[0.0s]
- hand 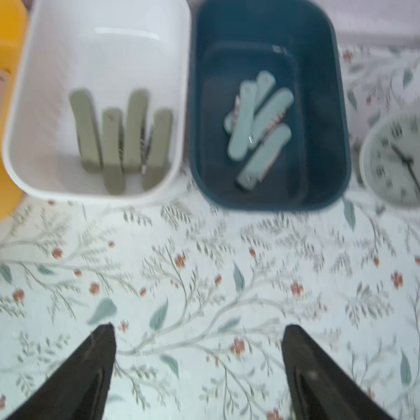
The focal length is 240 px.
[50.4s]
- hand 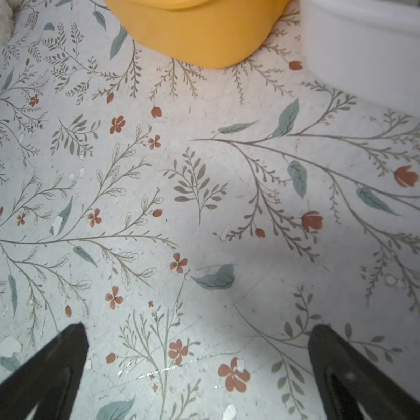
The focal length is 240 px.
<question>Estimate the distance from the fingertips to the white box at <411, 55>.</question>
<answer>It measures 14.0 centimeters.</answer>
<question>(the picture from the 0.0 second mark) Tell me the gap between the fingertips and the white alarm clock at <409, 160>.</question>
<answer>The gap is 28.9 centimeters.</answer>
